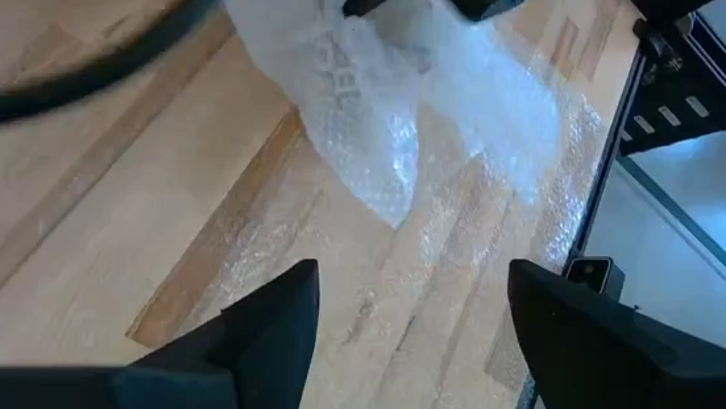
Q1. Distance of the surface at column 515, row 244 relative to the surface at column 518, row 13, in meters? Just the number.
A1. 0.261

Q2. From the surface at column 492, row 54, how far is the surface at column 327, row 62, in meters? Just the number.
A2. 0.189

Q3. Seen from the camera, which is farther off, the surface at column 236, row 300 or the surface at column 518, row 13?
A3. surface at column 518, row 13

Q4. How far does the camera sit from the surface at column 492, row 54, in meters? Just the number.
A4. 0.448

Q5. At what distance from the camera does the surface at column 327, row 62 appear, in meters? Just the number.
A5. 0.369

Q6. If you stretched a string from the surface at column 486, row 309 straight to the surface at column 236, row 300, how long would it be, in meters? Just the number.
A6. 0.223

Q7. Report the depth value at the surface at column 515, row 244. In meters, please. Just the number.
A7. 0.417

